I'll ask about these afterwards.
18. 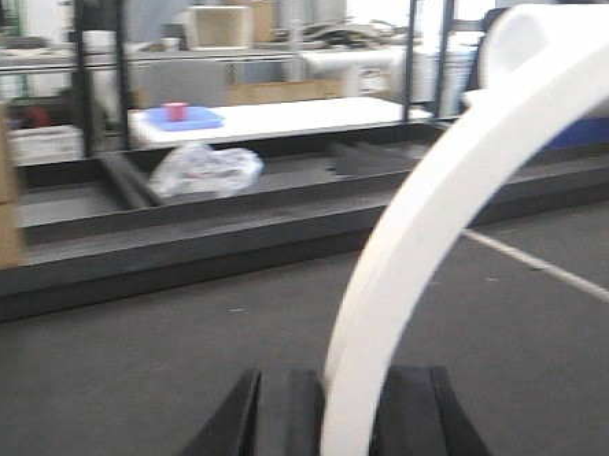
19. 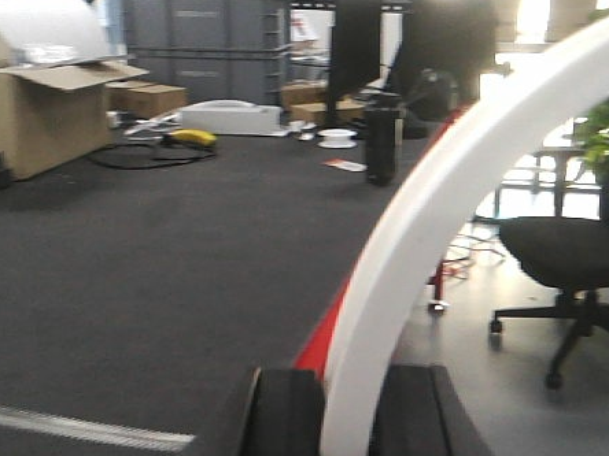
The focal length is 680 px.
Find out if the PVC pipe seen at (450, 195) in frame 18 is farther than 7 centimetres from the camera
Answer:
yes
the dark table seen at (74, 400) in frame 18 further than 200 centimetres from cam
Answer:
no
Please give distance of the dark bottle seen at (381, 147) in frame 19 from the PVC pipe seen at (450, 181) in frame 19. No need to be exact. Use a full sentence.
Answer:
The Euclidean distance from the dark bottle seen at (381, 147) in frame 19 to the PVC pipe seen at (450, 181) in frame 19 measures 143 centimetres.
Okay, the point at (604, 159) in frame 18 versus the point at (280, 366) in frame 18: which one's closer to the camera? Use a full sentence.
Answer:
The point at (604, 159) in frame 18 and the point at (280, 366) in frame 18 differ in depth, and the closer of them is the point at (280, 366) in frame 18.
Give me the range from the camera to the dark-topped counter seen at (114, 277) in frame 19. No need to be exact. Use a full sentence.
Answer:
Measured from the camera, the dark-topped counter seen at (114, 277) in frame 19 is 109 centimetres away.
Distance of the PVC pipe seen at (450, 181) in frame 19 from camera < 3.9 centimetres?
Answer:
no
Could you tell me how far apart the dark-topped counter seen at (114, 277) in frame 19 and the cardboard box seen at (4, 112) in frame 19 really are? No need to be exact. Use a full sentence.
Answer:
From the dark-topped counter seen at (114, 277) in frame 19 to the cardboard box seen at (4, 112) in frame 19 it is 63 centimetres.
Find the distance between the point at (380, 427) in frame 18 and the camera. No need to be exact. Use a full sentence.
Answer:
The point at (380, 427) in frame 18 is at a depth of 10 centimetres.
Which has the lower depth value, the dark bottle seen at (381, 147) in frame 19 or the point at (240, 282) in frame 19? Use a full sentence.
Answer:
Looking at the dark bottle seen at (381, 147) in frame 19 and the point at (240, 282) in frame 19, what sits nearer the lens is the point at (240, 282) in frame 19.
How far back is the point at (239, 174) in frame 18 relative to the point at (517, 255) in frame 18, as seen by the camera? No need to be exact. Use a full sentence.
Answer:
Compared with the point at (517, 255) in frame 18, the point at (239, 174) in frame 18 is farther from the lens by 56 centimetres.
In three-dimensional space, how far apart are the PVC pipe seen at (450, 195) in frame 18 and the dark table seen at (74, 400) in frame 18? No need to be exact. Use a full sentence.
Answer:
The real-world distance between the PVC pipe seen at (450, 195) in frame 18 and the dark table seen at (74, 400) in frame 18 is approximately 74 centimetres.
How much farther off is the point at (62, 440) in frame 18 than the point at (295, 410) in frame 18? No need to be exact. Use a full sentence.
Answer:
Behind the point at (295, 410) in frame 18, at a greater camera distance, sits the point at (62, 440) in frame 18, by 60 centimetres.
